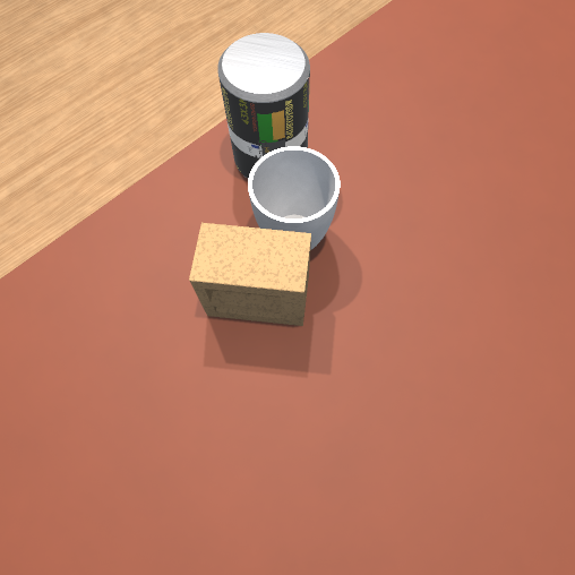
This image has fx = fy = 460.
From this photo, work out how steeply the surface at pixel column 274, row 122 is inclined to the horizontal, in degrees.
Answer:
90
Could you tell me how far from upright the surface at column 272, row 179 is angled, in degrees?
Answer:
5
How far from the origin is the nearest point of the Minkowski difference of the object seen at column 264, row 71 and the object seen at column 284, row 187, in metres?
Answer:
0.02
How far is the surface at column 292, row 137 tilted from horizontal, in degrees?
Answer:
90
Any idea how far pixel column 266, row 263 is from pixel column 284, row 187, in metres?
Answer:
0.10
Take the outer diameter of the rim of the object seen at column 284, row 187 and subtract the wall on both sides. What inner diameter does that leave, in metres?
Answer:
0.07
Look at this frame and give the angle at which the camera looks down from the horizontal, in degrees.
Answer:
65
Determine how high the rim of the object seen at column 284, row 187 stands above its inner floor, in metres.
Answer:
0.07
